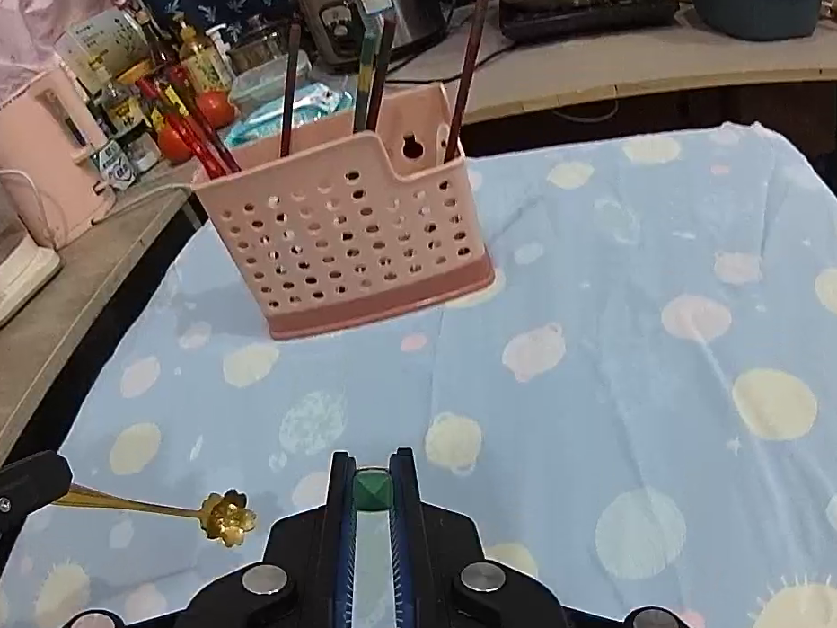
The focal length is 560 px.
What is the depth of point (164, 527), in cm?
34.4
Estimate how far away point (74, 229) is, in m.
0.740
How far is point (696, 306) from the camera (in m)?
0.324
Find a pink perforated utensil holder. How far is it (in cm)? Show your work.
Pixel: (353, 229)
Endpoints: (230, 254), (468, 180)
Size in pixels = sqrt((468 - 230)**2 + (254 - 180)**2) = 249 px
Actual size ~ 17.9 cm
Depth = focal length * actual size / size in pixels = 560 * 17.9 / 249 = 40.3 cm
